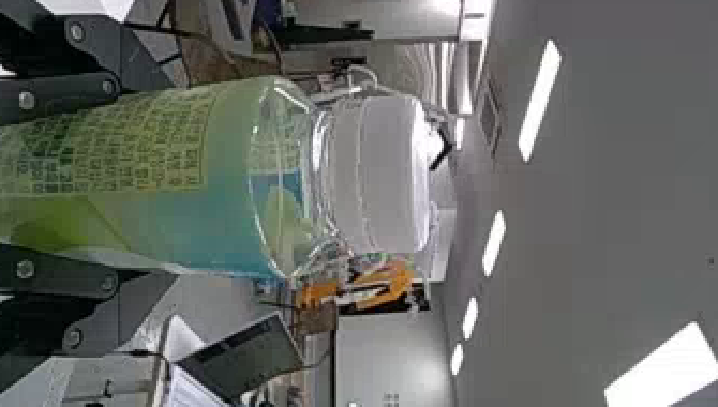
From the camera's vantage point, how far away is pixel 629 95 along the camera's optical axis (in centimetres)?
272.3

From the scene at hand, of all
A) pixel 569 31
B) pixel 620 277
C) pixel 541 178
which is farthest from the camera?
pixel 541 178

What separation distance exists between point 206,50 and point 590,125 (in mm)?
2615

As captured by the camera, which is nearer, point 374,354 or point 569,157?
point 569,157

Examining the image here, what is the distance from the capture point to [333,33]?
17.300 ft

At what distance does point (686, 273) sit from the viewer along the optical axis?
7.605 feet

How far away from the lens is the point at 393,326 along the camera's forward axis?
7.678m

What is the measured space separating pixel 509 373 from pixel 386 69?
3.920 m

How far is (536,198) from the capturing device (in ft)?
13.706

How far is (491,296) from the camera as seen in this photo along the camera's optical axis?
18.015 feet

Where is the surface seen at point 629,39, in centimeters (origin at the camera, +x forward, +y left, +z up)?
(268.5, -163.0, 99.0)

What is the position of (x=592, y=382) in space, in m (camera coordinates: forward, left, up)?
(3.325, -1.684, -1.290)

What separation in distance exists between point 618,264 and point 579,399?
1.237m

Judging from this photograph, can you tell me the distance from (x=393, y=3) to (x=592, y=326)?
13.516 feet

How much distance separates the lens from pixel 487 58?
5.380 m

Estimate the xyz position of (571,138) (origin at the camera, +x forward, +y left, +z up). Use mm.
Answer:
(3488, -1633, 503)

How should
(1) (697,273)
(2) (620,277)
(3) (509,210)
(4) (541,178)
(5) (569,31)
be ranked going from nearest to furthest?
(1) (697,273) → (2) (620,277) → (5) (569,31) → (4) (541,178) → (3) (509,210)

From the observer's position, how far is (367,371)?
7.304 meters

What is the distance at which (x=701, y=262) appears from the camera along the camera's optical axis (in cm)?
221.3

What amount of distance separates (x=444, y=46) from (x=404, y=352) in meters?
4.679

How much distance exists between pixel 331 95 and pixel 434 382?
5.188 metres

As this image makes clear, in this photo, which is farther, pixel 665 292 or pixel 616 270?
pixel 616 270

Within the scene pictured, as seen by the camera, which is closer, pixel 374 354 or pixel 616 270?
pixel 616 270
